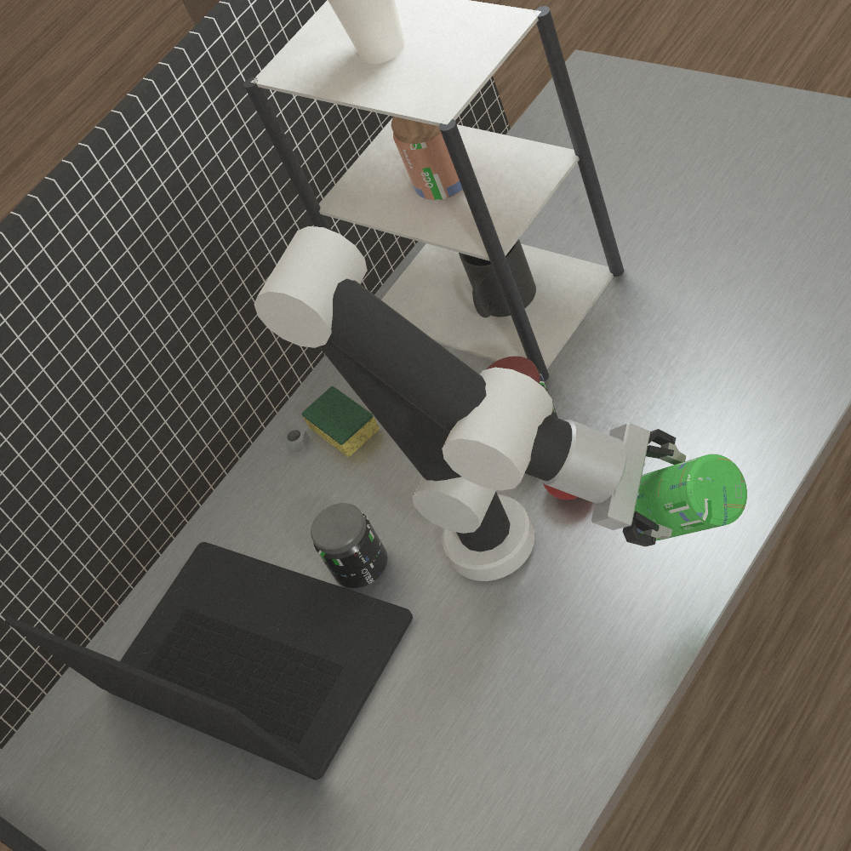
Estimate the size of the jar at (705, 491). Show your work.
Physical size ≈ 12.8 cm
Endpoints: (635, 510), (744, 482)
Apparent size = √((744 − 635)² + (510 − 482)²) = 113 px
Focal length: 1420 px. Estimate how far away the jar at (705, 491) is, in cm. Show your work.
Depth = focal length × physical size ÷ apparent size = 1420 × 12.8 ÷ 113 = 160.8 cm
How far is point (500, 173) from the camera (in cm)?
192.1
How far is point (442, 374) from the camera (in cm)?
146.8
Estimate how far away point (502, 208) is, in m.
1.876
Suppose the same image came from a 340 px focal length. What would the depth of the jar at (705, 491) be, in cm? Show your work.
Depth = focal length × physical size ÷ apparent size = 340 × 12.8 ÷ 113 = 38.5 cm
